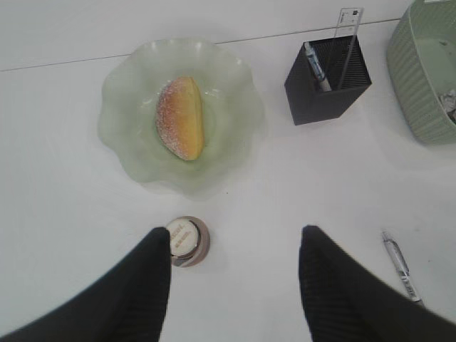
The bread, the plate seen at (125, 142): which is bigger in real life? plate
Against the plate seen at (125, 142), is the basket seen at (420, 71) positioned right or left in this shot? right
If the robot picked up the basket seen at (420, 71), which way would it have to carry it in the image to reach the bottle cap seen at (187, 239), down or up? down
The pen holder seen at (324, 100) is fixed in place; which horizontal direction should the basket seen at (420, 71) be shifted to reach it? left
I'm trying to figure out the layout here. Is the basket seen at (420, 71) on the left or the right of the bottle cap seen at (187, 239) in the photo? right
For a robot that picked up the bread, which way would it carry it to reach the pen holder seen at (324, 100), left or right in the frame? right
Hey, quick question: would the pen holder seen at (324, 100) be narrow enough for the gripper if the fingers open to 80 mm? no
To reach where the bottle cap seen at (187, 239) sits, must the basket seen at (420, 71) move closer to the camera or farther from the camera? closer
